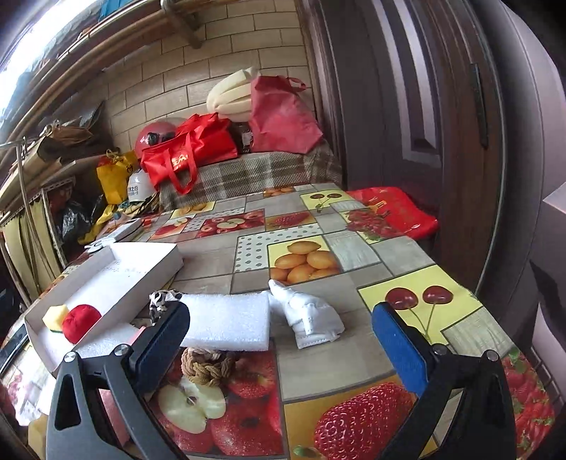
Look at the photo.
For this image, determine the depth of the spot at pixel (419, 135). Report lengths in mm.
520 mm from the camera.
Compare the spot at pixel (302, 382) with the spot at pixel (150, 356): which one is closer to the camera?
That's the spot at pixel (150, 356).
How much distance separates the camera from the spot at pixel (391, 386), in mm?
About 129 mm from the camera.
What's the z-distance of the spot at pixel (219, 303) from the camera, in mm?
188 mm.
Estimate how far from the lens the spot at pixel (426, 384) is. Report lengths in mm.
I'd estimate 48 mm.
